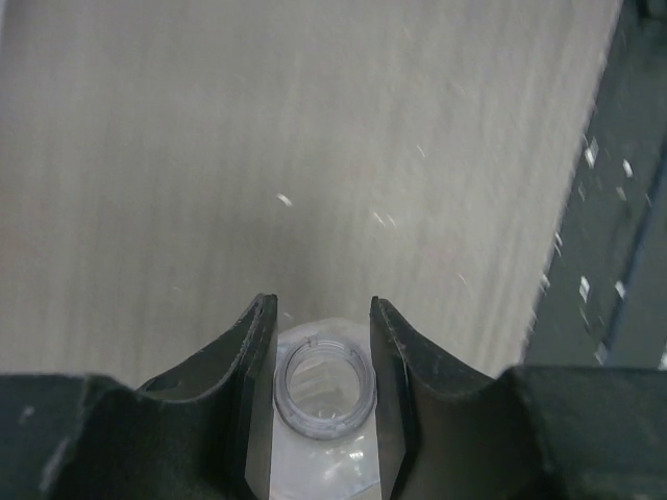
The camera depth at the point at (426,298) is 11in.
The point at (603,142) has a depth from the camera of 11in.
The point at (2,227) is at a depth of 10in.
The distance between the lens and the point at (189,49) is 10in.
The image puts the point at (313,166) at a depth of 11in.
Along the camera's viewing axis, the point at (134,231) is 11in out.
The range from the camera to the point at (181,332) is 11in.
Taking depth into account, the point at (181,332) and the point at (2,227) are 5in apart.
